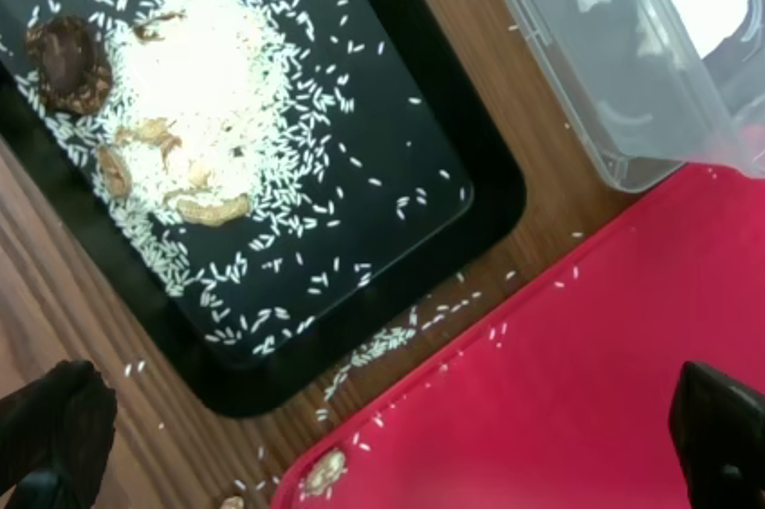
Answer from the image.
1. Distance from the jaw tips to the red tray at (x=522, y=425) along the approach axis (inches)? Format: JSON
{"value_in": 7.0}
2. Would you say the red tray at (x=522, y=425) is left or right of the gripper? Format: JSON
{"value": "right"}
